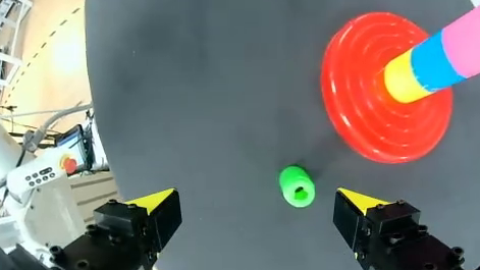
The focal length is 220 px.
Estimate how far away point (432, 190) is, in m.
0.195
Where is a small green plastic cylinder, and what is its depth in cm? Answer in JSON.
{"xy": [298, 185], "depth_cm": 15.4}
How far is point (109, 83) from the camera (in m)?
0.230
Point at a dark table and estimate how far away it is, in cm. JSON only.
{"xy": [206, 32], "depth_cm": 22.8}
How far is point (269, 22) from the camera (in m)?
0.225
